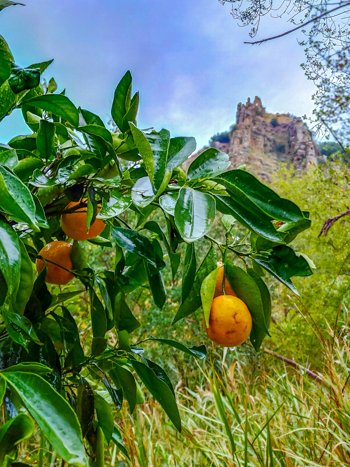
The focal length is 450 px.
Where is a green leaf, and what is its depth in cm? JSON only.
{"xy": [247, 295], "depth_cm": 56.5}
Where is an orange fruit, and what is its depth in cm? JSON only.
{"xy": [228, 321], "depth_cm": 56.0}
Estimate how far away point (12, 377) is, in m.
0.39
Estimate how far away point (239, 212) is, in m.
0.44
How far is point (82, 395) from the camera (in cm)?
58.9
